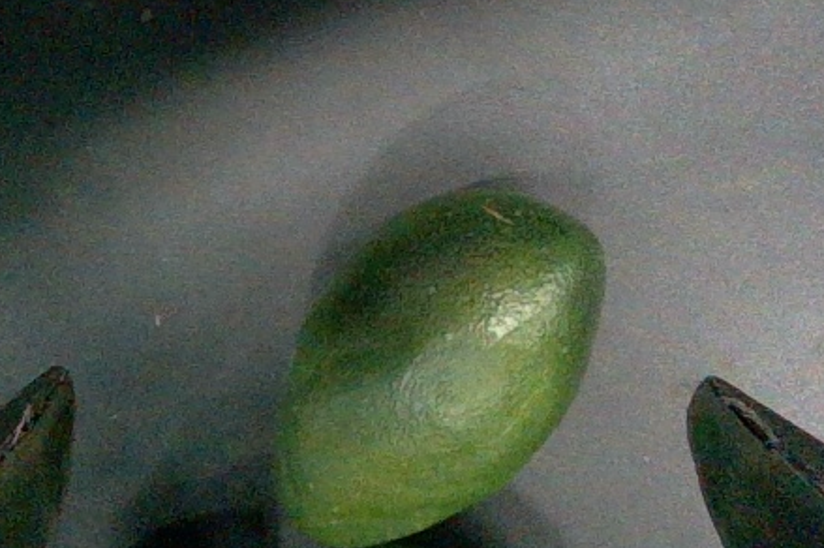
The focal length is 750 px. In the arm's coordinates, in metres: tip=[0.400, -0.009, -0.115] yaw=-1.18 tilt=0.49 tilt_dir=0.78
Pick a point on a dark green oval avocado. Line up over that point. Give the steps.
Dark green oval avocado: pixel (442, 365)
Spot straight below the gripper: (401, 343)
Offset right in the picture ≈ 0.007 m
Offset up in the picture ≈ -0.003 m
Picture right, in the arm's axes = (cos(yaw), sin(yaw)) = (cos(-1.18), sin(-1.18)) = (0.381, -0.925)
Picture up, in the arm's axes = (-sin(yaw), cos(yaw)) = (0.925, 0.381)
Move = offset right * picture right + offset up * picture up = 0.007 * (0.381, -0.925) + (-0.003) * (0.925, 0.381) = (0.000, -0.008) m
Goal = tip + move = (0.400, -0.009) + (0.000, -0.008) = (0.400, -0.017) m
Distance to move = sqrt(0.000^2 + (-0.008)^2) = 0.008 m
Lined up to begin with (within 0.02 m)? 0.008 < 0.02, so yes
